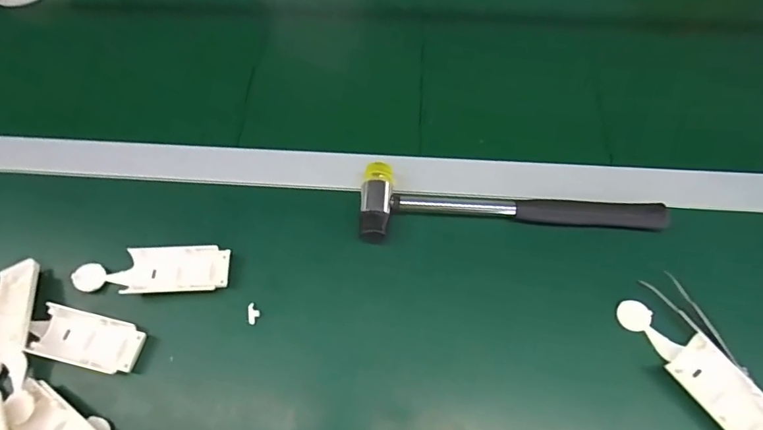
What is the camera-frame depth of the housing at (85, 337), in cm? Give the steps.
Edges: (30, 325), (140, 353)
True span parallel to the image plane ~ 9.2 cm
Span in the image = sqrt((140 - 30)**2 + (353 - 325)**2) = 114 px
Focal length ~ 470 px
Depth = focal length * true span / span in the image = 470 * 9.2 / 114 = 37.9 cm
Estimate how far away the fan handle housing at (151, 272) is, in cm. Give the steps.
Edges: (72, 273), (228, 268)
True span parallel to the image plane ~ 13.6 cm
Span in the image = sqrt((228 - 72)**2 + (273 - 268)**2) = 156 px
Depth = focal length * true span / span in the image = 470 * 13.6 / 156 = 41.0 cm
